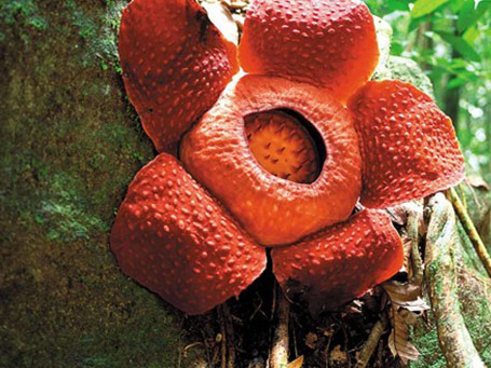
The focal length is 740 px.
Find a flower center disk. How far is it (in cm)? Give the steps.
Position in the image: (284, 145)
Endpoints: (248, 114), (318, 175)
Size in pixels = √((318 − 248)² + (175 − 114)²) = 93 px
Physical size ≈ 14.7 cm
Depth = focal length × physical size ÷ size in pixels = 740 × 14.7 ÷ 93 = 117.0 cm
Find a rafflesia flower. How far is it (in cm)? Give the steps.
Position in the image: (269, 148)
Endpoints: (123, 77), (421, 196)
Size in pixels = √((421 − 123)² + (196 − 77)²) = 321 px
Physical size ≈ 49.0 cm
Depth = focal length × physical size ÷ size in pixels = 740 × 49.0 ÷ 321 = 113.0 cm
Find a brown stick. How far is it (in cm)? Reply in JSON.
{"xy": [465, 354], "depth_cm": 118.4}
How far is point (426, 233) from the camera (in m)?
1.358
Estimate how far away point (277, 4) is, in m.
1.197
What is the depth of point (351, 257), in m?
1.138
